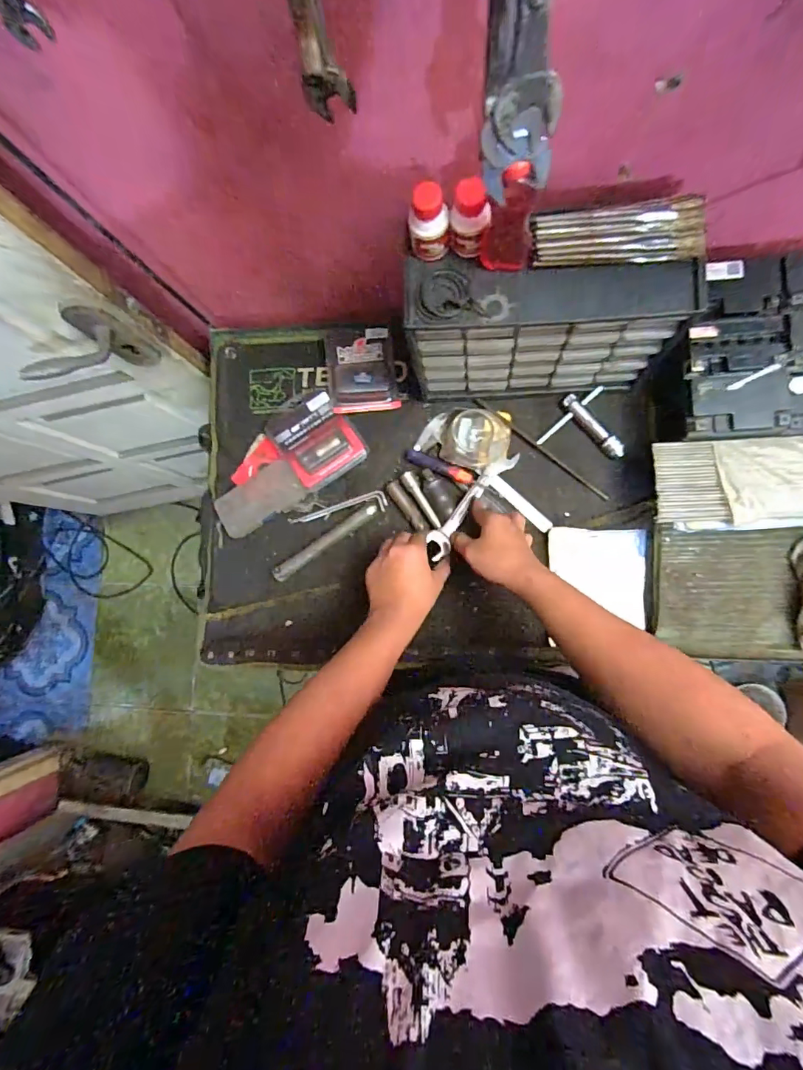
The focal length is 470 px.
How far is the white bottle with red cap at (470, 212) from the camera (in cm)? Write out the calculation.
Endpoints: (470, 176), (470, 258)
Real size ≈ 8.0 cm
Size in pixels = 258 - 176 = 82 px
Depth = focal length * real size / size in pixels = 470 * 8.0 / 82 = 45.9 cm
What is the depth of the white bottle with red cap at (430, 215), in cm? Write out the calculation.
Endpoints: (428, 180), (428, 261)
Real size ≈ 8.1 cm
Size in pixels = 261 - 180 = 81 px
Depth = focal length * real size / size in pixels = 470 * 8.1 / 81 = 47.0 cm
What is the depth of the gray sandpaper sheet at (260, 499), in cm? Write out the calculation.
Endpoints: (221, 526), (296, 476)
Real size ≈ 13.7 cm
Size in pixels = sqrt((296 - 221)^2 + (526 - 476)^2) = 90 px
Depth = focal length * real size / size in pixels = 470 * 13.7 / 90 = 71.5 cm
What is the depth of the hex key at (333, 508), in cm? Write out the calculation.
Endpoints: (288, 518), (387, 504)
Real size ≈ 15.1 cm
Size in pixels = sqrt((387 - 288)^2 + (518 - 504)^2) = 100 px
Depth = focal length * real size / size in pixels = 470 * 15.1 / 100 = 71.0 cm
